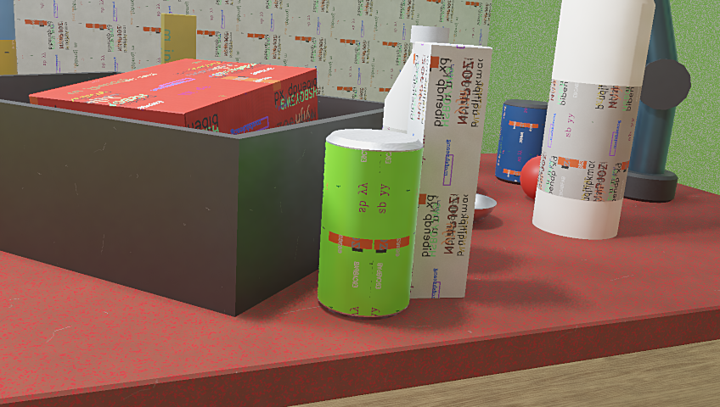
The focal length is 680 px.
The z-distance from the camera to the can near column 520, row 137 is ninety-one centimetres.
The z-distance from the camera to the box near column 447, row 161 is forty-eight centimetres.
The distance between the lens and the surface at column 71, row 83 is seventy-eight centimetres.
A straight line from the box near column 447, row 161 to the can near column 520, row 137 would be forty-six centimetres long.
